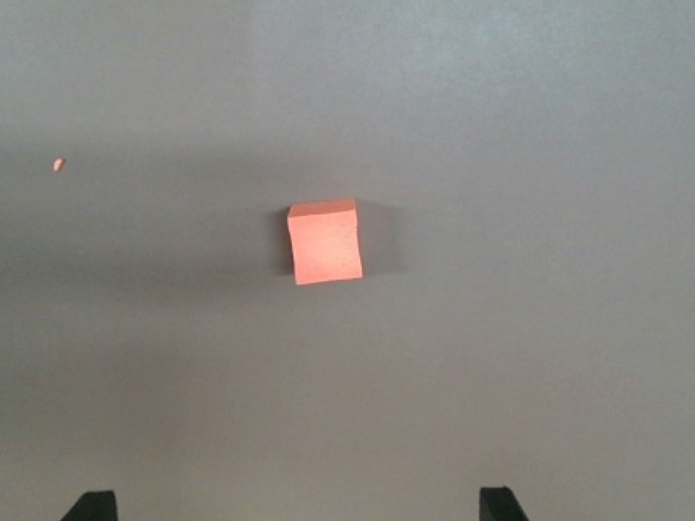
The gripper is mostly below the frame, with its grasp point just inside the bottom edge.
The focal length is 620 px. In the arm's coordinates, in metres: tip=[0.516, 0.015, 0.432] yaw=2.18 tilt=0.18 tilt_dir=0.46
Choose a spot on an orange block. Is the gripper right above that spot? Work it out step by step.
Orange block: at (324, 227)
Where the gripper would land: (335, 212)
Error right in the image ≈ -0.009 m
Error up in the image ≈ -0.013 m
Image right, in the arm's axes = (cos(yaw), sin(yaw)) = (cos(2.18), sin(2.18)) = (-0.572, 0.820)
Image up, in the arm's axes = (-sin(yaw), cos(yaw)) = (-0.820, -0.572)
Move = error right × image right + error up × image up = -0.009 × (-0.572, 0.820) + (-0.013) × (-0.820, -0.572) = (0.016, 0.000) m
New position = tip + move = (0.516, 0.015) + (0.016, 0.000) = (0.532, 0.015) m
Distance to move = √(0.016² + 0.000²) = 0.016 m
Lined up (within 0.02 m)? 0.016 < 0.02, so yes
